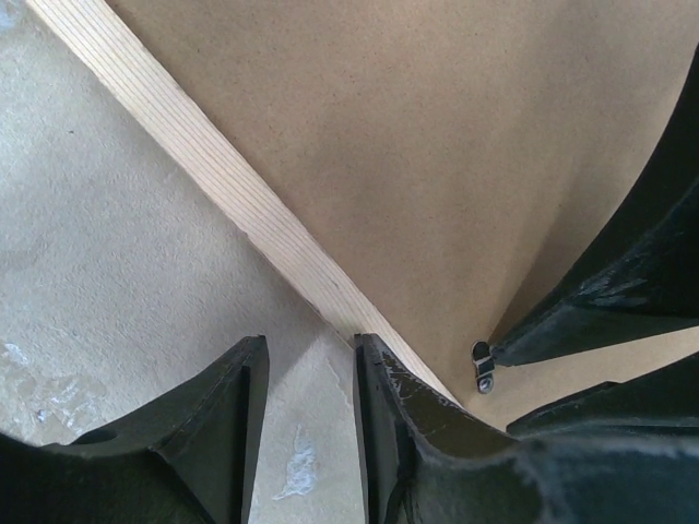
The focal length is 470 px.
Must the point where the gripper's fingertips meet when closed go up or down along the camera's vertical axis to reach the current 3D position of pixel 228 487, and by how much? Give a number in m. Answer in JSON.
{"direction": "down", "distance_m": 0.019}

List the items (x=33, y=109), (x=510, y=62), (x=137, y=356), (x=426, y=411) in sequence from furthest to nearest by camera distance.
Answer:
(x=510, y=62) → (x=137, y=356) → (x=33, y=109) → (x=426, y=411)

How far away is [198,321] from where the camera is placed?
0.151 meters

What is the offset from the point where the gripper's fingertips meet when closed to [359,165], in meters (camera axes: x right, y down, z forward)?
(0.015, -0.057, 0.001)

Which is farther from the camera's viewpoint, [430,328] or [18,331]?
[430,328]

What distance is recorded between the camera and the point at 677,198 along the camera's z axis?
0.110m

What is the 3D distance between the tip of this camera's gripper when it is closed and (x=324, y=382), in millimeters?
29

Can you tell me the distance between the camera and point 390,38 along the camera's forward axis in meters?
0.147

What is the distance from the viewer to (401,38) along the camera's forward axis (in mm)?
149

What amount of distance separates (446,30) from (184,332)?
0.131m

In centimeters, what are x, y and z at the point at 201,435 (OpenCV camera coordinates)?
(-2.4, 2.8, 7.5)

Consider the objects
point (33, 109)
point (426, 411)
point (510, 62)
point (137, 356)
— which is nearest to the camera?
point (426, 411)

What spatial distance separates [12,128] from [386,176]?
0.108 meters

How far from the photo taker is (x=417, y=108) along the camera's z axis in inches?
6.05

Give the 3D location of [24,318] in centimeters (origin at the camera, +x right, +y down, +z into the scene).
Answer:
(-9.5, 1.6, 13.4)

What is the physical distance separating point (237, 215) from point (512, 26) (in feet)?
0.395

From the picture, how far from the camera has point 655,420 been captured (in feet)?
0.373

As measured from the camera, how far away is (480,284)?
0.576 ft

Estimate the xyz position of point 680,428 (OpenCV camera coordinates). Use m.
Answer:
(0.076, 0.038, 0.108)

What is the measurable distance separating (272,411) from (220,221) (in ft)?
0.229

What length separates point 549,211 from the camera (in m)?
0.185

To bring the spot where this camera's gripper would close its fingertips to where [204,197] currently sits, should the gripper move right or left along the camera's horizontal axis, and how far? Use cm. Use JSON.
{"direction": "left", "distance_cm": 3.3}

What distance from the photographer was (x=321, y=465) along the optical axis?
0.579 feet

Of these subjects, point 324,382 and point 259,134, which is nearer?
point 259,134

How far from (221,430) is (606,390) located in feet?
0.336

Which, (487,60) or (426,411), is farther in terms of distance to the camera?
(487,60)

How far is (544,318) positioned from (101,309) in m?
0.140
